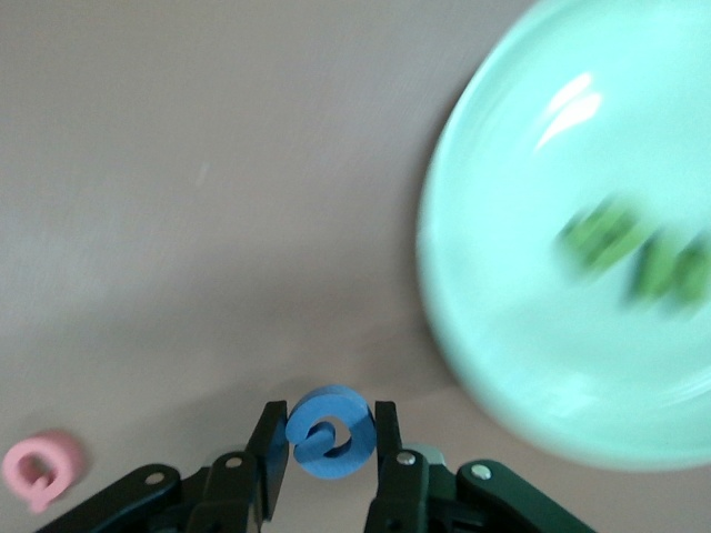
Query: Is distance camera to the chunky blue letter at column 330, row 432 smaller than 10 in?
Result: Yes
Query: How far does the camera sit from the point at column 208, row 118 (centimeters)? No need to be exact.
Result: I'd say 19 cm.
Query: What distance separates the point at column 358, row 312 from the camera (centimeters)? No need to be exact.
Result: I'd estimate 20 cm.
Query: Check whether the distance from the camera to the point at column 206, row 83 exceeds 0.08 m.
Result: Yes
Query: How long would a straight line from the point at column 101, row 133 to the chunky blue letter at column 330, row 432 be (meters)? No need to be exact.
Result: Just about 0.16 m.
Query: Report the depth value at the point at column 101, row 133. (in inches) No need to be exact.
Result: 7 in from the camera.
